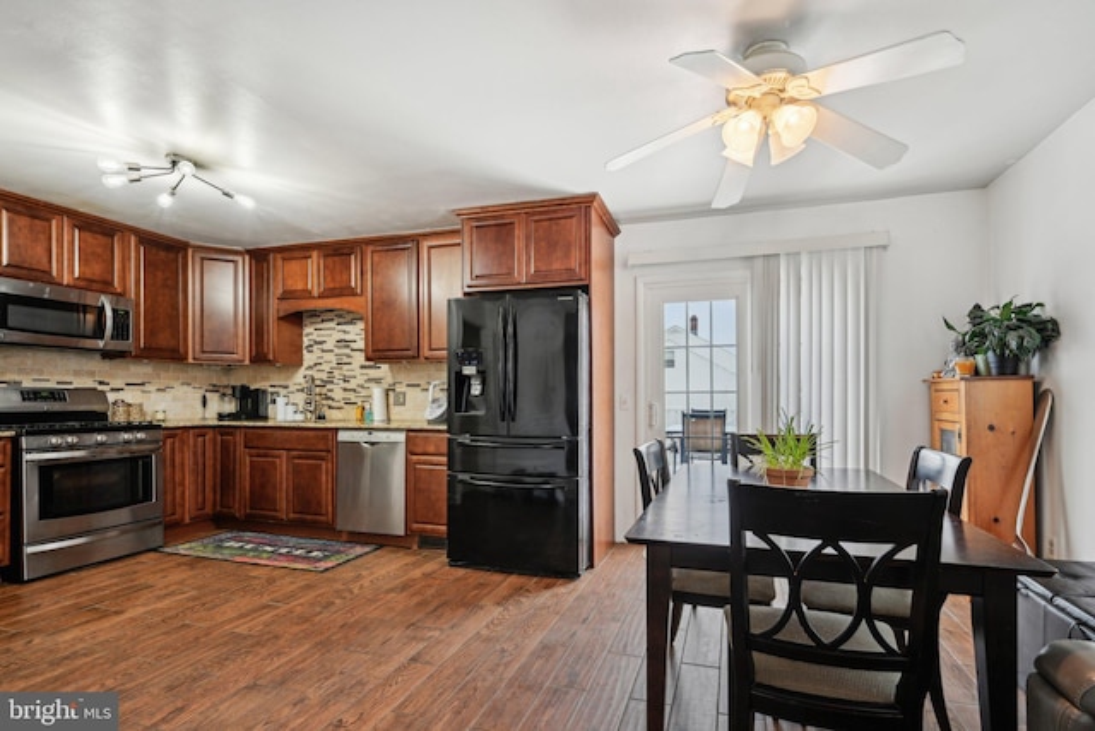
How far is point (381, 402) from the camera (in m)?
4.855
